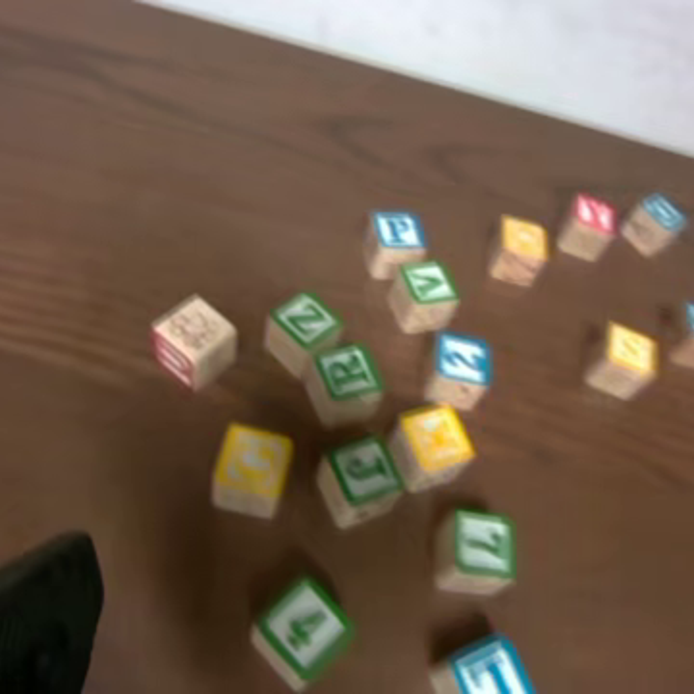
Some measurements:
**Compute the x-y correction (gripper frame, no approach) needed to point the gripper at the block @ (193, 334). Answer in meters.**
Left: 0.104 meters, down: 0.062 meters.

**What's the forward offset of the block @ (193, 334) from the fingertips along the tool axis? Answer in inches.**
Around 8.6 inches.

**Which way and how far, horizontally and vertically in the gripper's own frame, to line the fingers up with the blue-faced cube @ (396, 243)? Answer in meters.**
Left: 0.001 meters, down: 0.041 meters.

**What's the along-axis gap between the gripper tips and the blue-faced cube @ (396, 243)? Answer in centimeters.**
Around 30.7 centimeters.

